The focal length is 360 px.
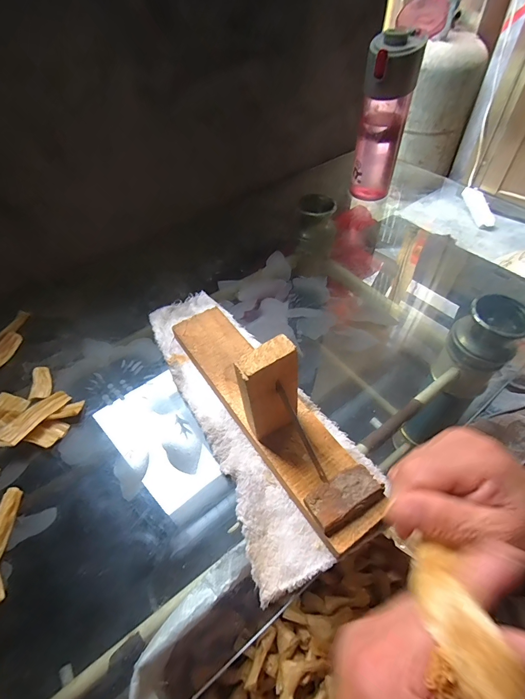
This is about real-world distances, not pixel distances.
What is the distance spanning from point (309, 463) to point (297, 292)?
0.242m

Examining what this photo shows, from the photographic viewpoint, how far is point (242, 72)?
1.659 ft

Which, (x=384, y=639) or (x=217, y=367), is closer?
(x=384, y=639)

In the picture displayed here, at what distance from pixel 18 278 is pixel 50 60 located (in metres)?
0.247

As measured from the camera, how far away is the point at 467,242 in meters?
1.356

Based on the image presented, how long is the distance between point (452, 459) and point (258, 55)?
0.576 meters

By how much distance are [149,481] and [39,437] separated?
0.120 metres

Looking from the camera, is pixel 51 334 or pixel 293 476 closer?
pixel 293 476

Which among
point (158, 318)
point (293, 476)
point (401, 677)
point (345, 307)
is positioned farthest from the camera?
point (345, 307)

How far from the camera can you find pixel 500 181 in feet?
5.091

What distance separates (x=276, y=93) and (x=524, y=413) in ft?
2.156

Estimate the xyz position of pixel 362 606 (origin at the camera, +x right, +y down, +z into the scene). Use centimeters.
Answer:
(10.9, 28.3, 39.4)

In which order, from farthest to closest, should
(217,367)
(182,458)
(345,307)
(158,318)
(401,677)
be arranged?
1. (345,307)
2. (158,318)
3. (217,367)
4. (182,458)
5. (401,677)

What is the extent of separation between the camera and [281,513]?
293 millimetres

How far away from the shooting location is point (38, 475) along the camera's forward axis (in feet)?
1.066

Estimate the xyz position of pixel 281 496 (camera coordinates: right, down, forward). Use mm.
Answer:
(16, 124, 302)

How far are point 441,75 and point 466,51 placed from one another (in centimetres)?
9.0

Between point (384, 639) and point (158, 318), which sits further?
point (158, 318)

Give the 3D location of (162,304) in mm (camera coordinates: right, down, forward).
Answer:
(-129, -58, 464)

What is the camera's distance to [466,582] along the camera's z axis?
0.157 meters

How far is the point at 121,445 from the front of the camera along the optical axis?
1.121ft

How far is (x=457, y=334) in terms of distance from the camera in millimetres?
487

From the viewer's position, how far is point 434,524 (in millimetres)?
191
